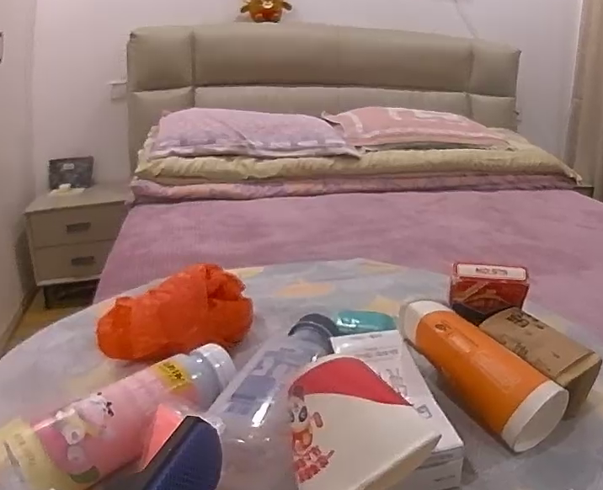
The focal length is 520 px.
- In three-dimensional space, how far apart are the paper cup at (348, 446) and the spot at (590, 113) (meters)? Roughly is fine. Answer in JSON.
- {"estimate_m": 2.87}
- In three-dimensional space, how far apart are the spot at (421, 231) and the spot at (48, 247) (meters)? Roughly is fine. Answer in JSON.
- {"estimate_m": 1.60}
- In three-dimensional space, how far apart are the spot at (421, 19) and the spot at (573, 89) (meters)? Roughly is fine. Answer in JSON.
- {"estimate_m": 1.03}
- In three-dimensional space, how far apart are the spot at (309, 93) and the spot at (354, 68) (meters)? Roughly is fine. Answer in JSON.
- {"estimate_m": 0.24}
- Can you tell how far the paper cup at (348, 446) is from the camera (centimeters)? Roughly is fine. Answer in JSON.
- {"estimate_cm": 26}
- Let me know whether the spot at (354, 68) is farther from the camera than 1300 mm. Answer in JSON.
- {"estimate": true}
